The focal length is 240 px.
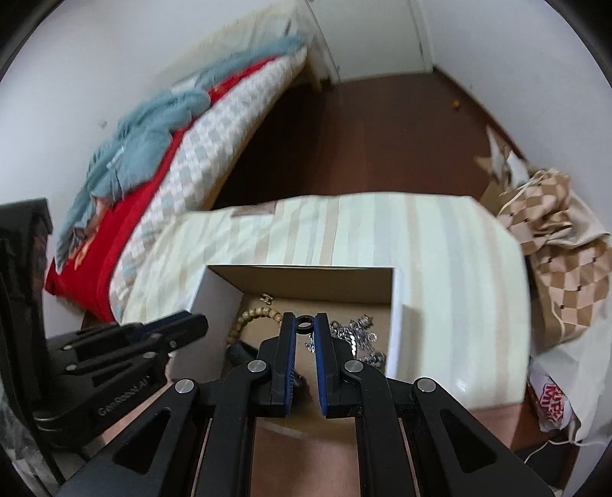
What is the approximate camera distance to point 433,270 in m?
0.204

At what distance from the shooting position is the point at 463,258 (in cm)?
19.3

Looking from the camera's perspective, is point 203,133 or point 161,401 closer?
point 161,401

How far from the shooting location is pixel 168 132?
57.6cm

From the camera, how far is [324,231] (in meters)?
0.276

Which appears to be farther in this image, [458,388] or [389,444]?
[458,388]

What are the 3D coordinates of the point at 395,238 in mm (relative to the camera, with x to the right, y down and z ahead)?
(97, -22, 237)

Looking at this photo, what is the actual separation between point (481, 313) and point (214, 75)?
6.751 feet

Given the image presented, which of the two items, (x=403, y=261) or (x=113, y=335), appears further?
(x=403, y=261)

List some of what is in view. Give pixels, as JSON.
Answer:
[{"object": "dark ring", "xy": [305, 324]}]

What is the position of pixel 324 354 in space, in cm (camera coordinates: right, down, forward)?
(0.8, 3.6, 8.4)

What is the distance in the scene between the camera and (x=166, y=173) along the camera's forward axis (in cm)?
53.0

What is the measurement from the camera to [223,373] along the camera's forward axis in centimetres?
22.5

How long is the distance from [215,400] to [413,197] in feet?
0.902

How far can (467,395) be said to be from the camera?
0.137m

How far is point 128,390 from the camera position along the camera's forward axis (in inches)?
2.81

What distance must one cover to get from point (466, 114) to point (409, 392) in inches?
60.96

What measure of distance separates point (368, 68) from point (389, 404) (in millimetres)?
2302
